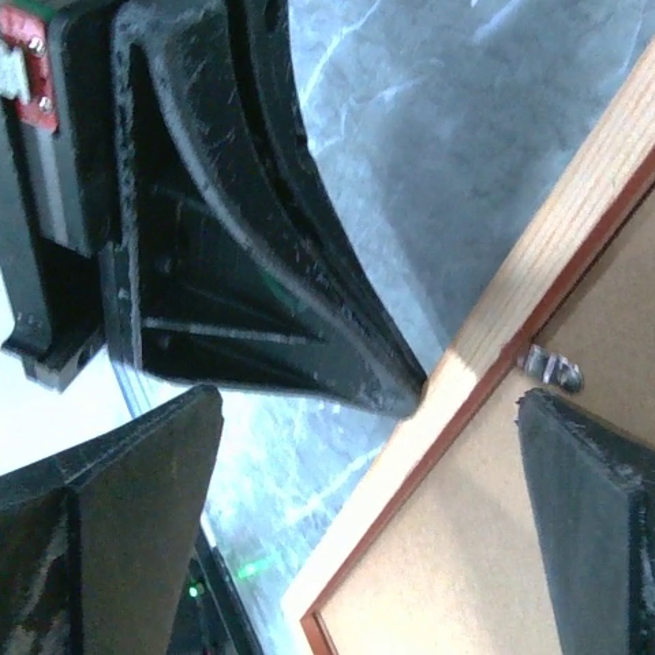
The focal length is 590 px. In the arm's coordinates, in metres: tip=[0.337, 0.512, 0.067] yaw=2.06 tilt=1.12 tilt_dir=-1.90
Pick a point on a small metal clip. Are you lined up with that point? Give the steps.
Small metal clip: at (549, 367)
Where the gripper would land if lowered straight down: (455, 382)
Offset right in the picture ≈ 0.026 m
Offset up in the picture ≈ 0.008 m
Picture right, in the arm's axes = (cos(yaw), sin(yaw)) = (cos(2.06), sin(2.06)) = (-0.470, 0.883)
Picture up, in the arm's axes = (-sin(yaw), cos(yaw)) = (-0.883, -0.470)
Move = offset right × picture right + offset up × picture up = 0.026 × (-0.470, 0.883) + 0.008 × (-0.883, -0.470) = (-0.019, 0.019) m
New position = tip + move = (0.337, 0.512) + (-0.019, 0.019) = (0.318, 0.531) m
Length of the move = √((-0.019)² + 0.019²) = 0.027 m
Lined up (within 0.02 m)? 0.027 ≥ 0.02, so no
